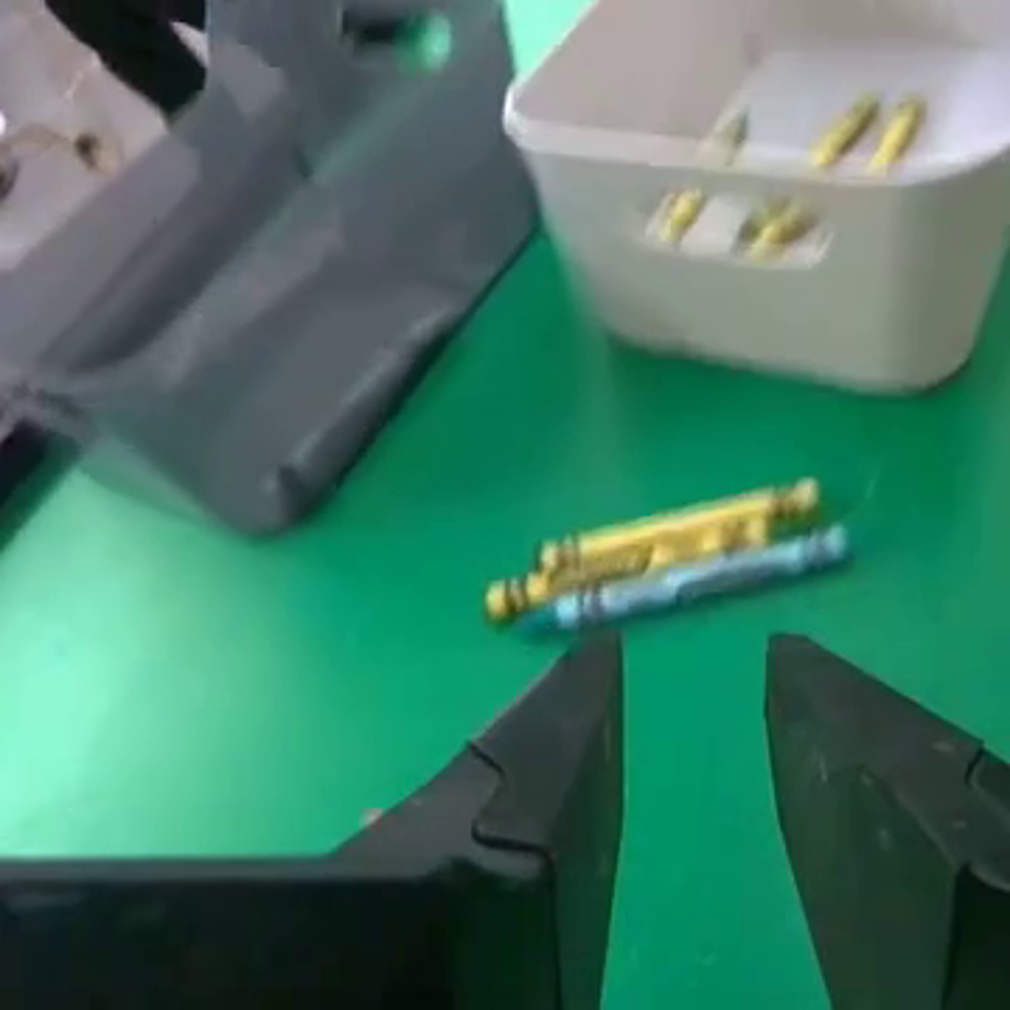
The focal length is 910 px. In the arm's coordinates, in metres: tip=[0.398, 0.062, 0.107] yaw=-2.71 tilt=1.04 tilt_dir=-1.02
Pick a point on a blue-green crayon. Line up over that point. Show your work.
Blue-green crayon: at (789, 559)
Going straight down, the gripper lands at: (767, 918)
Error right in the picture ~ 0.015 m
Error up in the picture ~ 0.083 m
Picture right, in the arm's axes = (cos(yaw), sin(yaw)) = (cos(-2.71), sin(-2.71)) = (-0.908, -0.418)
Picture up, in the arm's axes = (-sin(yaw), cos(yaw)) = (0.418, -0.908)
Move = error right * picture right + error up * picture up = 0.015 * (-0.908, -0.418) + 0.083 * (0.418, -0.908) = (0.021, -0.082) m
New position = tip + move = (0.398, 0.062) + (0.021, -0.082) = (0.419, -0.020) m
Length of the move = sqrt(0.021**2 + (-0.082)**2) = 0.085 m
Already lined up (within 0.02 m)? 0.085 >= 0.02, so no
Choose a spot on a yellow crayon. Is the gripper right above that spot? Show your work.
Yellow crayon: at (739, 517)
Going straight down, the gripper lands at: (767, 918)
Error right in the picture ~ 0.004 m
Error up in the picture ~ 0.099 m
Picture right, in the arm's axes = (cos(yaw), sin(yaw)) = (cos(-2.71), sin(-2.71)) = (-0.908, -0.418)
Picture up, in the arm's axes = (-sin(yaw), cos(yaw)) = (0.418, -0.908)
Move = error right * picture right + error up * picture up = 0.004 * (-0.908, -0.418) + 0.099 * (0.418, -0.908) = (0.038, -0.092) m
New position = tip + move = (0.398, 0.062) + (0.038, -0.092) = (0.436, -0.030) m
Length of the move = sqrt(0.038**2 + (-0.092)**2) = 0.100 m
Lined up (within 0.02 m)? 0.100 >= 0.02, so no
